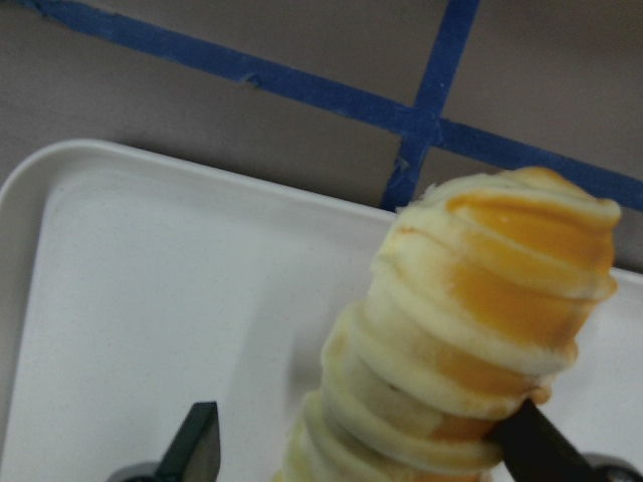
Q: How far away does the point at (602, 206) sit from the point where this was shot?
A: 111 mm
Q: The point at (138, 276) and the point at (452, 215): which is further from the camera?
A: The point at (138, 276)
Q: Please report the distance between the lens and the point at (516, 365).
A: 111 mm
Q: How far do you reckon the point at (138, 276) is from the point at (452, 215)?
A: 115 mm
Q: Please report the distance between the lens and the point at (592, 99).
A: 155 mm
Q: From where this photo was taken, how far away is the point at (322, 166)?
A: 162 mm
